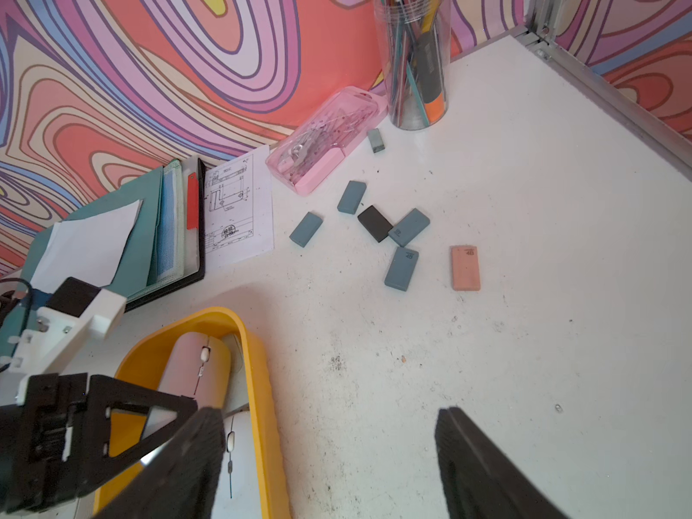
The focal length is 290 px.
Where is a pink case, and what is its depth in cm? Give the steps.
Pixel: (312, 150)
Opposite edges: (282, 181), (369, 92)
Size in the image = sqrt((369 - 282)**2 + (181 - 92)**2) = 124 px
True size ~ 20.1 cm
Depth = focal length * true size / size in the image = 290 * 20.1 / 124 = 47.0 cm
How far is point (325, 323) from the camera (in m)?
0.34
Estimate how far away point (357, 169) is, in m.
0.44
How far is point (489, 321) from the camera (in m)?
0.29
